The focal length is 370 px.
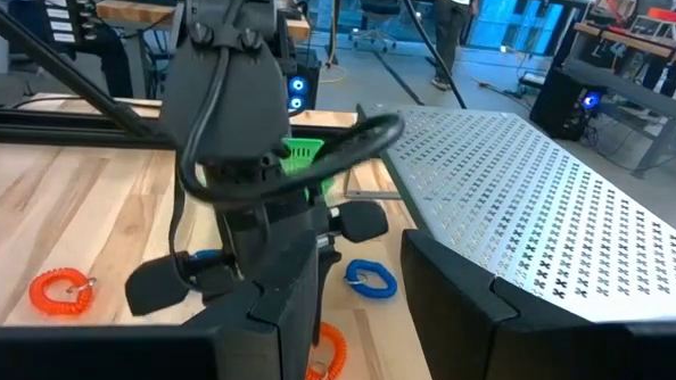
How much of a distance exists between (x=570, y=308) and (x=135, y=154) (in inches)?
21.55

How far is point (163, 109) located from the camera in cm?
17.5

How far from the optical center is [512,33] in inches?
177.39

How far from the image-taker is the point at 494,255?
0.809 ft

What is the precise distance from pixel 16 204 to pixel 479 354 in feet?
1.714

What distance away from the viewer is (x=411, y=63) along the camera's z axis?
14.682ft

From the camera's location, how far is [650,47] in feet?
8.504

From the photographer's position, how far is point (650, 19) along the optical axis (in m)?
2.929

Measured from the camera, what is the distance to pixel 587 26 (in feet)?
10.144

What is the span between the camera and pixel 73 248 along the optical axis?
37.2cm

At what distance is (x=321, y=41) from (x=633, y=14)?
2936 millimetres

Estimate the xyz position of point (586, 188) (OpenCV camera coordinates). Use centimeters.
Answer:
(23.4, -0.2, 35.0)

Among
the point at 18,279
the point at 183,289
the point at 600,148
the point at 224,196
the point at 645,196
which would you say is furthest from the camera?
the point at 600,148

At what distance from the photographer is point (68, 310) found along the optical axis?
310 millimetres

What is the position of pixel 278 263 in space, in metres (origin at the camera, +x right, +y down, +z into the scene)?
(-0.013, 0.016, 0.082)

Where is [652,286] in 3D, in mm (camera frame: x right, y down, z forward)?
(207, 63, 245)

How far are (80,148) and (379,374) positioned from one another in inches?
19.92

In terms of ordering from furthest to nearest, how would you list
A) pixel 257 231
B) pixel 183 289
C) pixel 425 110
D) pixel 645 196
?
pixel 645 196
pixel 425 110
pixel 183 289
pixel 257 231

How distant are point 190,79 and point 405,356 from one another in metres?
0.283

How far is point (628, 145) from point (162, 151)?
3353 millimetres

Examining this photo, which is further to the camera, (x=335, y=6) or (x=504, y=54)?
(x=504, y=54)

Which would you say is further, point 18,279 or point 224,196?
point 18,279

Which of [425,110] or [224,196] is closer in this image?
[224,196]
